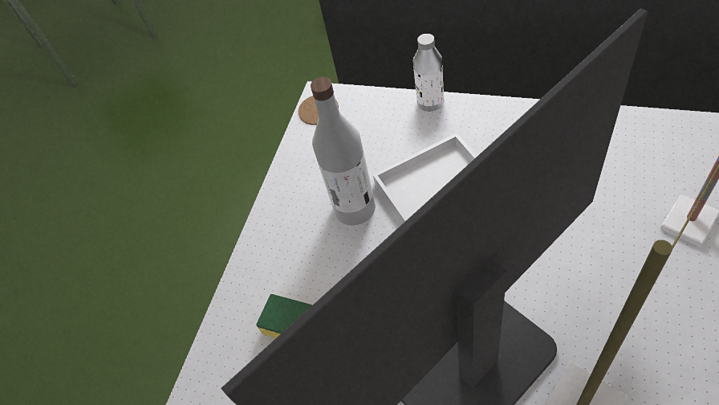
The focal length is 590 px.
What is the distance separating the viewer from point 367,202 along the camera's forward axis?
100.8 centimetres

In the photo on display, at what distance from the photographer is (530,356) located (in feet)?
2.78

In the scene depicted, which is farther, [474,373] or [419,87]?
[419,87]

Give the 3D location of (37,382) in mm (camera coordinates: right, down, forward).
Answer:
(-893, 497, 1629)

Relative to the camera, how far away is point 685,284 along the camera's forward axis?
2.906 ft

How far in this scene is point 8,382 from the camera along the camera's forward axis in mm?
1642

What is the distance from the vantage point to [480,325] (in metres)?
0.68

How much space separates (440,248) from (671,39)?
0.90 meters

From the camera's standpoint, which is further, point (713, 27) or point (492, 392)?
point (713, 27)

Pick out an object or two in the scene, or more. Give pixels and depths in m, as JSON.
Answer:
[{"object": "bottle", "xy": [428, 75], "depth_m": 1.093}, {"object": "monitor", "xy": [456, 267], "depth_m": 0.599}]

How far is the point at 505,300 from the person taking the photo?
91.3 centimetres

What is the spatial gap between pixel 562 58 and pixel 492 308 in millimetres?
786

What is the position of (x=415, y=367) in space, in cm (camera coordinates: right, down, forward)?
(6.5, 19.2, 68.4)

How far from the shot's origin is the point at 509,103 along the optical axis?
115.2 cm

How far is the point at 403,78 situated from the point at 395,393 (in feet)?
3.02

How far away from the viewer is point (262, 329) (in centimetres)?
92.1

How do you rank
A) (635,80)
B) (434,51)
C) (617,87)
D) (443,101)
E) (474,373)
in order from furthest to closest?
1. (635,80)
2. (443,101)
3. (434,51)
4. (474,373)
5. (617,87)

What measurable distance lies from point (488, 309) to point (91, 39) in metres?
2.43
